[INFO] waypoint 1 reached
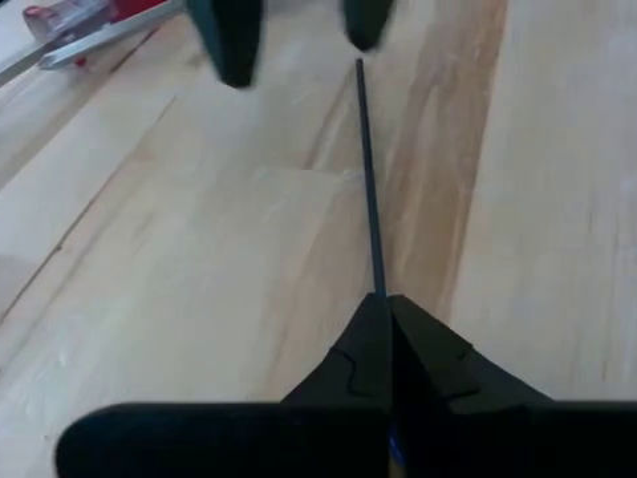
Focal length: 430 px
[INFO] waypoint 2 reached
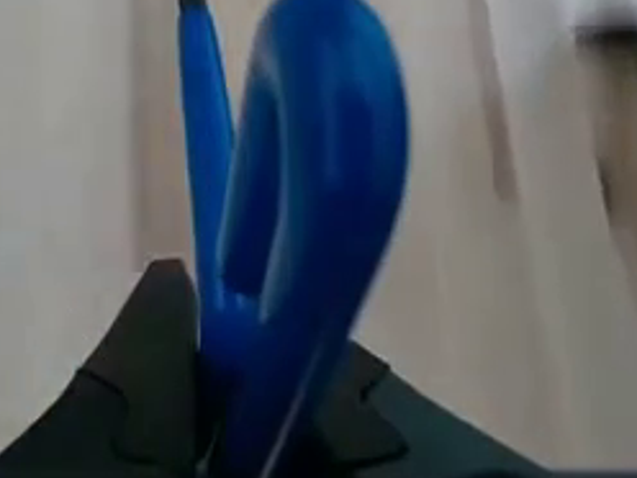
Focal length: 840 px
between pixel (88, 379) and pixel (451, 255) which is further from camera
pixel (451, 255)
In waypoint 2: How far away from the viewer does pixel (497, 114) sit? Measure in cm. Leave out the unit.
33.0
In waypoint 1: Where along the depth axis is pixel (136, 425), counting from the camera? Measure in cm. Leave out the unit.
3.6
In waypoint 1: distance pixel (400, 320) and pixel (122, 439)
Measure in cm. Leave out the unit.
6.0
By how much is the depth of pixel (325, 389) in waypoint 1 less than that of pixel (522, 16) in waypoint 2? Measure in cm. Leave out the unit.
29.1
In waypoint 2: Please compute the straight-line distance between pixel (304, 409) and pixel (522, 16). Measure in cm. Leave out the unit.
31.5
